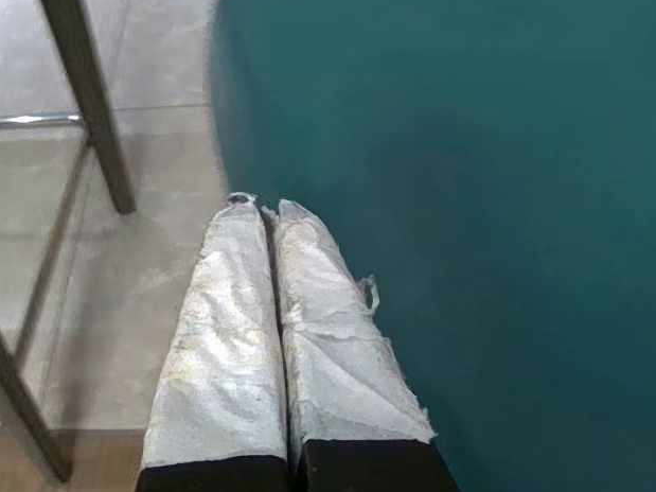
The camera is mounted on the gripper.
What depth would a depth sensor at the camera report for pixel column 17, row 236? The camera is 96.4 cm from pixel column 17, row 236.
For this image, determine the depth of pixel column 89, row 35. I'd say 76.5 cm.
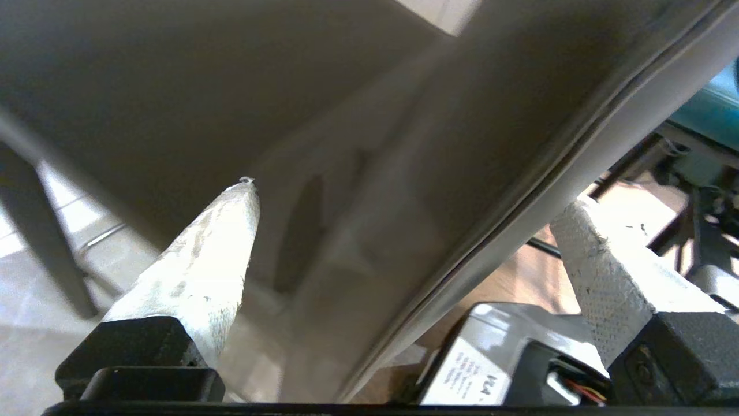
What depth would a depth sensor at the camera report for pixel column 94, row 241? The camera is 76.1 cm from pixel column 94, row 241.
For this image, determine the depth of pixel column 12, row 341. I'd say 61.5 cm.
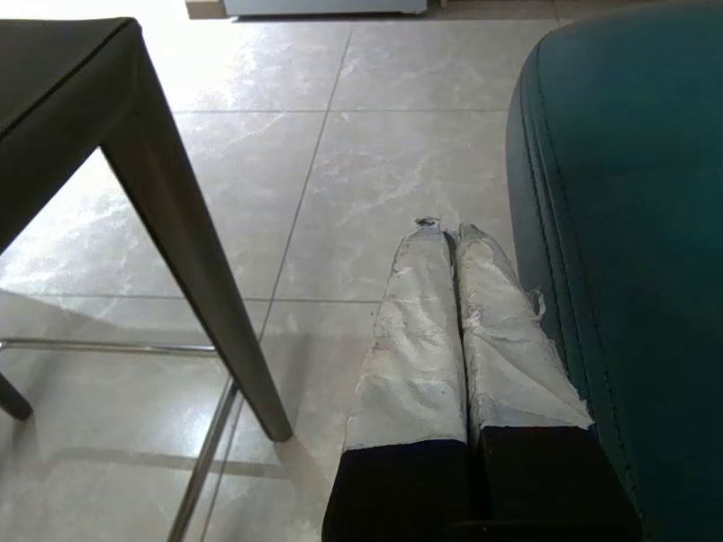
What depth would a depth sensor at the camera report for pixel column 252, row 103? The camera is 145.9 cm from pixel column 252, row 103.
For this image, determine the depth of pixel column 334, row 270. I'd say 102.6 cm.
